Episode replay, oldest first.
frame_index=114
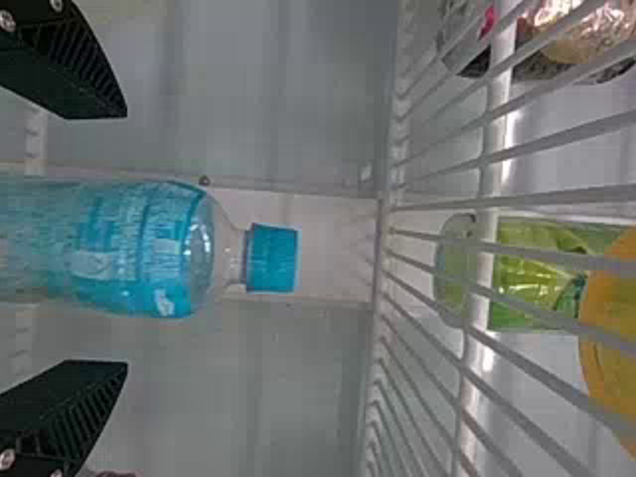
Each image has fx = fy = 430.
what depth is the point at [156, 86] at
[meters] 0.345
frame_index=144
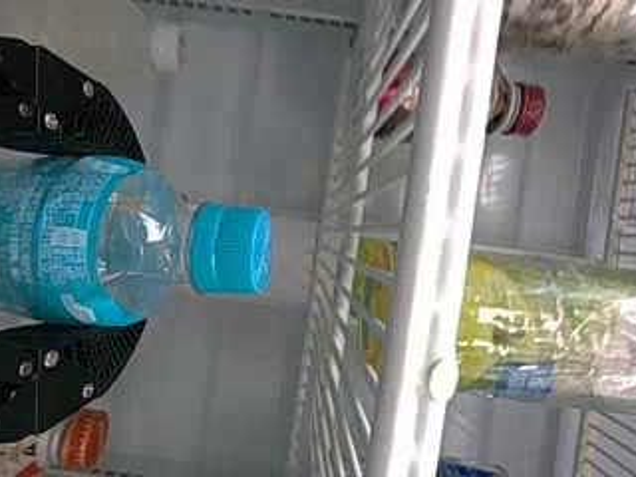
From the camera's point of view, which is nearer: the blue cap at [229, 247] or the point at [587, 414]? blue cap at [229, 247]
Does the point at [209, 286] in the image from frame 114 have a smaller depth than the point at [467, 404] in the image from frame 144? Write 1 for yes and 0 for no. 1
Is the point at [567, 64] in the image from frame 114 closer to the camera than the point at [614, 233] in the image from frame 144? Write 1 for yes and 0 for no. 1
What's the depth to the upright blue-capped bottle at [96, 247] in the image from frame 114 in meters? 0.168
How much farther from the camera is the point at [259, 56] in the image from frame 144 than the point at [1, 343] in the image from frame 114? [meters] 0.123
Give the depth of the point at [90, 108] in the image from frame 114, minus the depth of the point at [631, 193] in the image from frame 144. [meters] -0.267
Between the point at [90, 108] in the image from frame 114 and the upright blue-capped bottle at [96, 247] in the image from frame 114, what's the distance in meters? 0.057
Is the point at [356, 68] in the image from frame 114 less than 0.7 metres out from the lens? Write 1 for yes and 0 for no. 1
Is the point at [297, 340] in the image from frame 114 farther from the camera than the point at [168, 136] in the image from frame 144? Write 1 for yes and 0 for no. 0
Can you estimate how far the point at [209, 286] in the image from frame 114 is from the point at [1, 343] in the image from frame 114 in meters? 0.241
